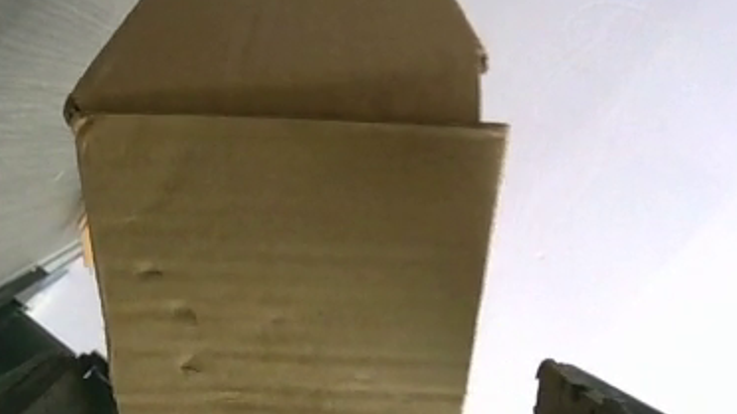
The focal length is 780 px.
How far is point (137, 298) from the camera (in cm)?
10.4
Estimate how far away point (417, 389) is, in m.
0.12
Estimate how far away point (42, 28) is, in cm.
22.6
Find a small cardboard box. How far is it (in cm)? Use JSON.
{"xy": [290, 157], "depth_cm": 9.3}
